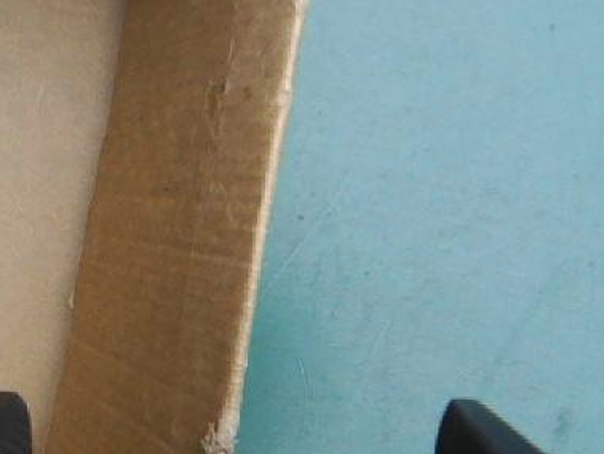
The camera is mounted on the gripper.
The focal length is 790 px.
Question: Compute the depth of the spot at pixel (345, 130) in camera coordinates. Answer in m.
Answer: around 0.290 m

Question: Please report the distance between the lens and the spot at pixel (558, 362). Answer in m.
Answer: around 0.294 m

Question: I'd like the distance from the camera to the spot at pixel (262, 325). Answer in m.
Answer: around 0.280 m

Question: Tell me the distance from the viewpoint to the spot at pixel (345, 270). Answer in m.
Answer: around 0.286 m

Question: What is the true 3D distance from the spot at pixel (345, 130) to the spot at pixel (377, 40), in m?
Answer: around 0.035 m

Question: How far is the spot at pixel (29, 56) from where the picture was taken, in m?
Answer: around 0.261 m

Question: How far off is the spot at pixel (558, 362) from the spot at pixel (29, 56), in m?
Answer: around 0.214 m

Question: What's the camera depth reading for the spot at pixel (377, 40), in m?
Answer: around 0.294 m

